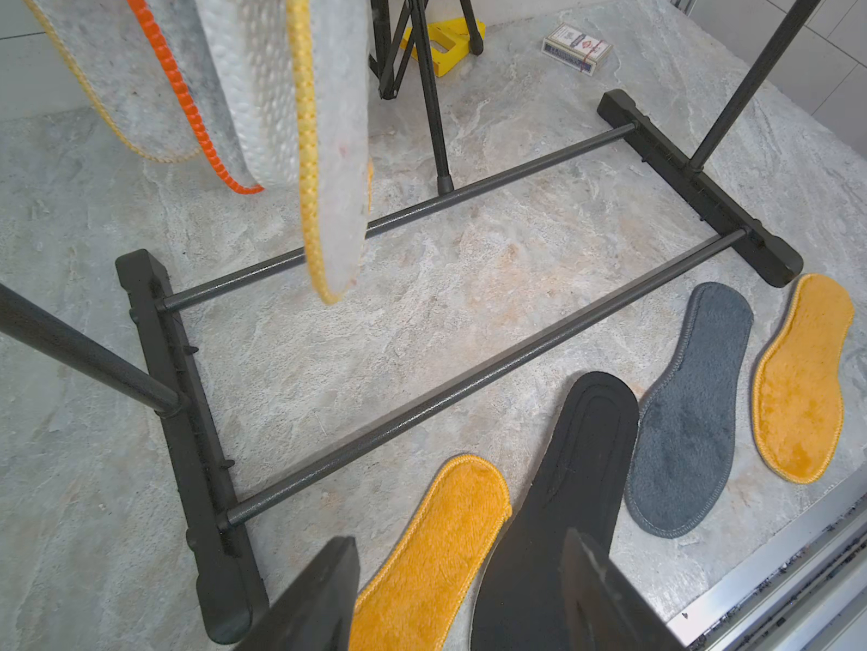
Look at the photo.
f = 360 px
1. Lateral shift needed to align the end effector with the fuzzy mustard insole seen at (799, 404), in mm? Reply in plain English.
That's 311 millimeters to the right.
2. In the direction the gripper is pointing, how far off is the fuzzy mustard insole seen at (799, 404), in mm? Reply in plain English.
Approximately 212 millimeters.
